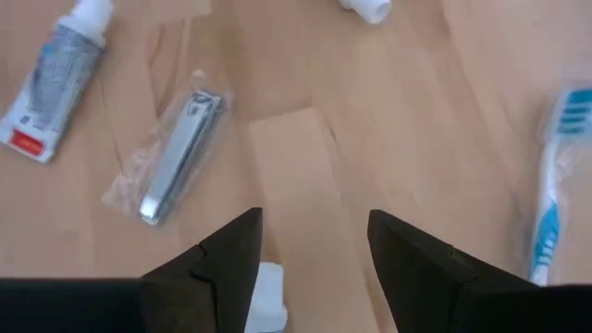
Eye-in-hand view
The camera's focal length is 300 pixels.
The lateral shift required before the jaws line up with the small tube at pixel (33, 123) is 158 mm to the left.
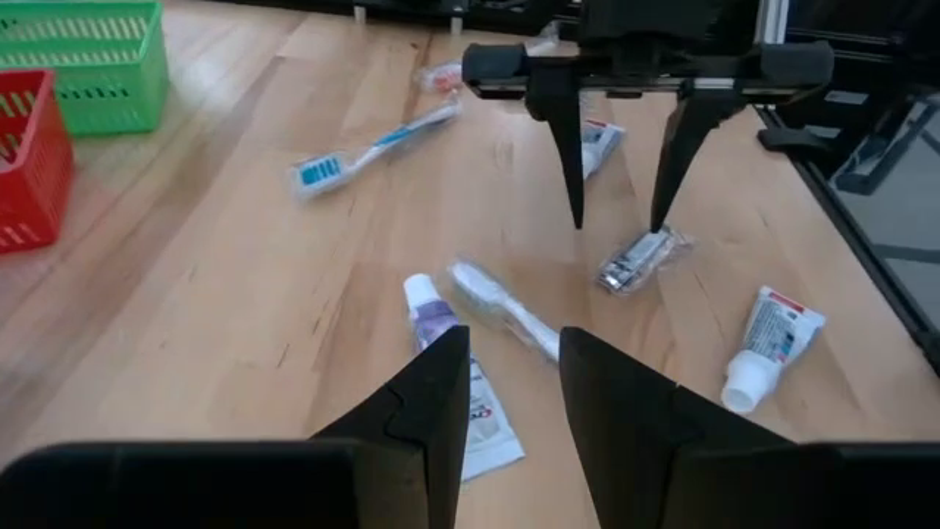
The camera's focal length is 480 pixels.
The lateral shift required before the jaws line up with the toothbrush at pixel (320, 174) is 112 mm to the left.
